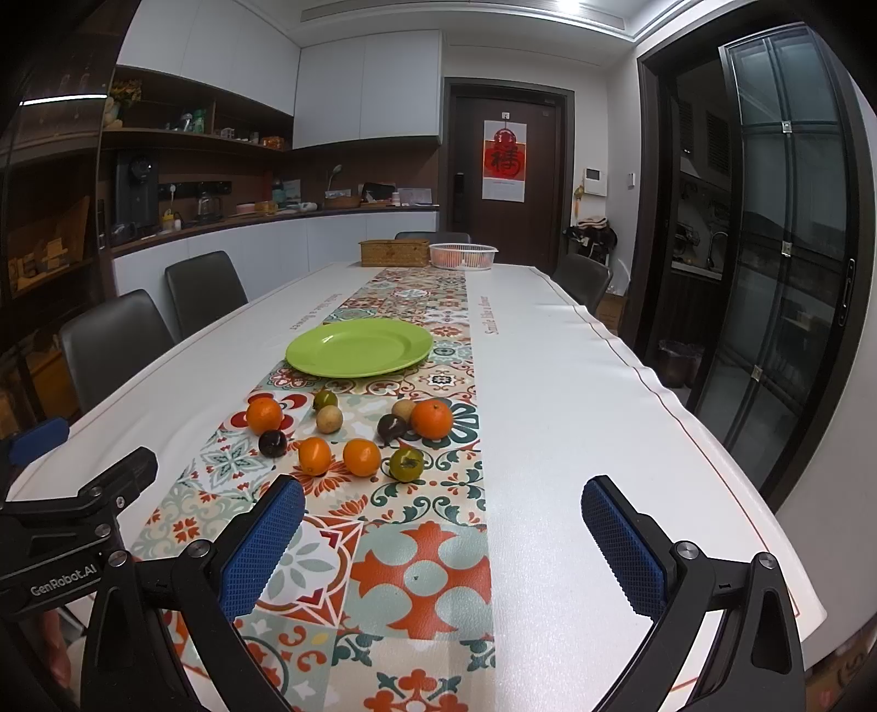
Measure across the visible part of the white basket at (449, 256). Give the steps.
Real size ≈ 23.5 cm
Edges: (430, 256), (494, 256)
Size in pixels = 494 - 430 = 64 px
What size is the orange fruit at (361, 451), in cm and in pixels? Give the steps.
Real size ≈ 3.2 cm
Edges: (361, 438), (361, 476)
Size in pixels = 476 - 438 = 38 px
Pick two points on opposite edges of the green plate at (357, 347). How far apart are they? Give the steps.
Real size ≈ 21.6 cm
Edges: (285, 357), (432, 339)
Size in pixels = √((432 - 285)² + (357 - 339)²) = 148 px
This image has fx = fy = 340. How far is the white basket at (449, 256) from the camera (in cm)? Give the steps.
Depth = focal length · real size / size in pixels = 340 · 23.5 / 64 = 124.8 cm
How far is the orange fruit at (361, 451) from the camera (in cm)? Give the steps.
Depth = focal length · real size / size in pixels = 340 · 3.2 / 38 = 28.6 cm
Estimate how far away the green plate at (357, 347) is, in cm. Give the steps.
Depth = focal length · real size / size in pixels = 340 · 21.6 / 148 = 49.6 cm
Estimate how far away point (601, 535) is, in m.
0.09
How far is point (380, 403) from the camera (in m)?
0.38
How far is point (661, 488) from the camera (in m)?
0.26
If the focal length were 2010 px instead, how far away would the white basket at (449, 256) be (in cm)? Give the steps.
Depth = focal length · real size / size in pixels = 2010 · 23.5 / 64 = 738.0 cm
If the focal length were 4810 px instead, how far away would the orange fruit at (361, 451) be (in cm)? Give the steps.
Depth = focal length · real size / size in pixels = 4810 · 3.2 / 38 = 405.1 cm
